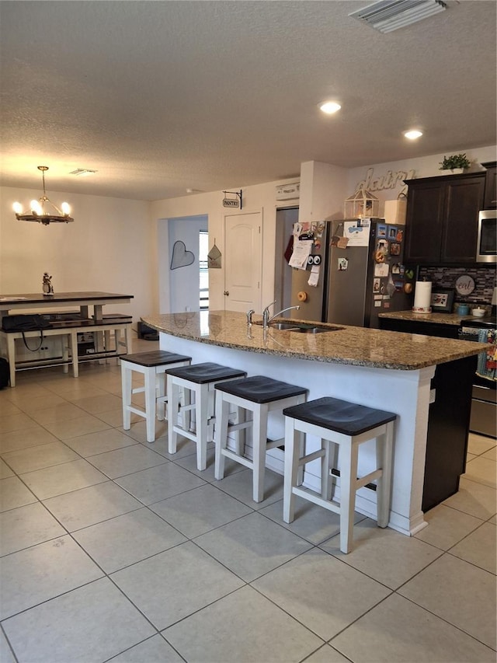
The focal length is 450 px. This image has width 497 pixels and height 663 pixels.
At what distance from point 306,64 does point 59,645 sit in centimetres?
286

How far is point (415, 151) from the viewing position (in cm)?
427

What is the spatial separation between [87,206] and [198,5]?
607 centimetres

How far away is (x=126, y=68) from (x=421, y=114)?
2.06 meters

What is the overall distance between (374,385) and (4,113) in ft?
10.5

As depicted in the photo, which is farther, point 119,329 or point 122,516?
point 119,329

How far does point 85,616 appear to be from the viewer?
66.9 inches

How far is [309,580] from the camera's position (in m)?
1.91

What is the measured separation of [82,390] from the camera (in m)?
4.77

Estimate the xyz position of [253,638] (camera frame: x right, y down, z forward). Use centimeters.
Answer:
(2, 110, 161)

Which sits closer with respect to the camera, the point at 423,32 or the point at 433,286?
the point at 423,32

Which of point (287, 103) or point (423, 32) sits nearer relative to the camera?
point (423, 32)

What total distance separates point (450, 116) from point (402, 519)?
280 centimetres

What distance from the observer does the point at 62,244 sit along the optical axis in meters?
7.20

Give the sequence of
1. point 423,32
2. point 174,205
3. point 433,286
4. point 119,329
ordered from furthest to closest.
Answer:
point 174,205, point 119,329, point 433,286, point 423,32

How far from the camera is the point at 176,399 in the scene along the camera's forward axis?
10.4 feet

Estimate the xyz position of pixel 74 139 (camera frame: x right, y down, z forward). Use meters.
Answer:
(-1.53, -1.70, 3.95)

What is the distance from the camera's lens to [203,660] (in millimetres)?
1520

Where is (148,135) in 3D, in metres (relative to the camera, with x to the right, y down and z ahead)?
(-0.85, -1.66, 3.80)

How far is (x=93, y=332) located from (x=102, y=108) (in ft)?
10.6

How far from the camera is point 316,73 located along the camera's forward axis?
2.53 metres

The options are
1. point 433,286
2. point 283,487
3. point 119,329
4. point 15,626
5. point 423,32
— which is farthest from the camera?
point 119,329

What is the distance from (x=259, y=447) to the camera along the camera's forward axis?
2.45 meters
